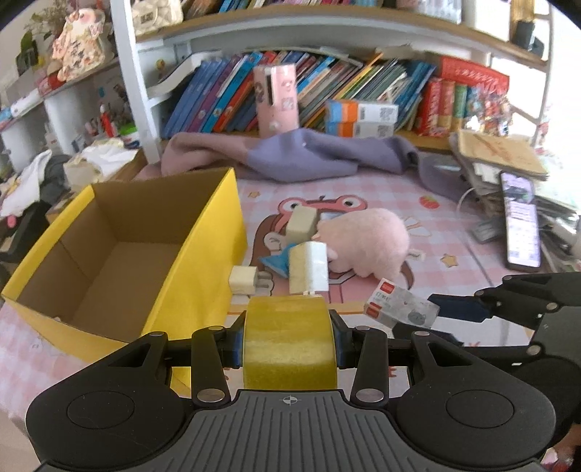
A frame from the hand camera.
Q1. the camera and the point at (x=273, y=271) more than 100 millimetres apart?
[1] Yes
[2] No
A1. [1]

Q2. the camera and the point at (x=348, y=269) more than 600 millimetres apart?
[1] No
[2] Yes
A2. [1]

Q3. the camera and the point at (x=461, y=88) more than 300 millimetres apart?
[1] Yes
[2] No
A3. [1]

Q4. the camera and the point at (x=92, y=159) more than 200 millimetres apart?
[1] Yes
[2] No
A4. [1]

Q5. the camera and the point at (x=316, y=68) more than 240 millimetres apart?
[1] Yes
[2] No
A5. [1]

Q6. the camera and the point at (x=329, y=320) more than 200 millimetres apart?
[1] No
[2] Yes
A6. [1]

